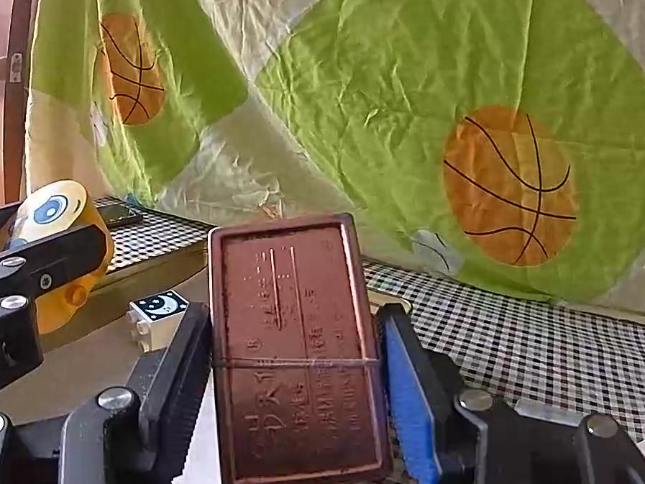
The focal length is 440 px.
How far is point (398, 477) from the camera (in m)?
0.203
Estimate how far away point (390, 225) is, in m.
0.489
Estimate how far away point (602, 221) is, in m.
0.373
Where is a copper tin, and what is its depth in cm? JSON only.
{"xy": [300, 410], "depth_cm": 9.7}
